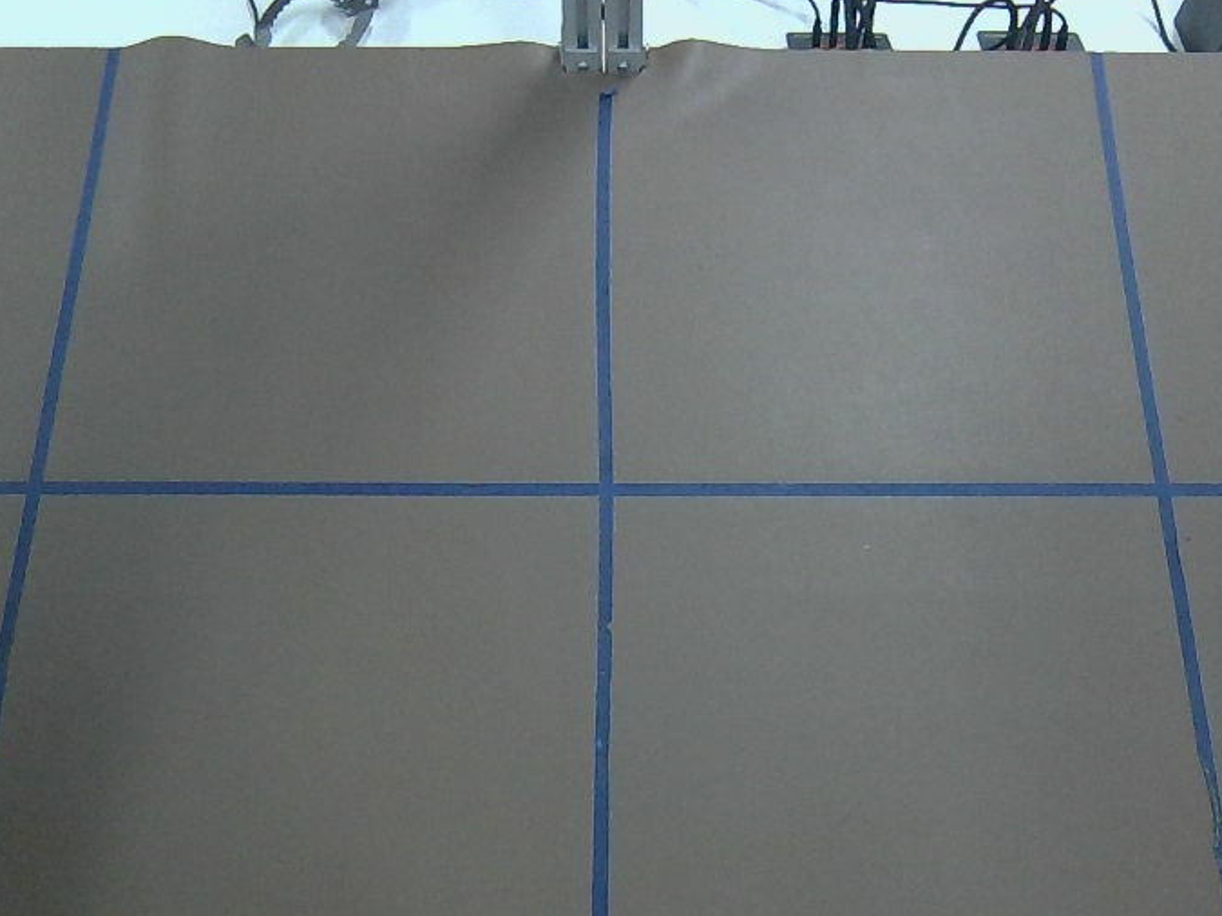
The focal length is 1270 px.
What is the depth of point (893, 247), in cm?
97.8
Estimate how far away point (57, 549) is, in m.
0.878
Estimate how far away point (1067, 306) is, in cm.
96.5
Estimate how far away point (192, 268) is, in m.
0.965
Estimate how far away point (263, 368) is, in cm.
93.3
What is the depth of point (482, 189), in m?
0.991
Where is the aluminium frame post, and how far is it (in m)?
(601, 33), 0.986 m
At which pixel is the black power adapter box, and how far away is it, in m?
(1210, 22), 1.141 m
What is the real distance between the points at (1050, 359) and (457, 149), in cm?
49.2
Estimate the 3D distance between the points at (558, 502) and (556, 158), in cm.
30.6
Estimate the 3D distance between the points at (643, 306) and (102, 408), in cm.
40.4
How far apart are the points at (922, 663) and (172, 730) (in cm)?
50.1
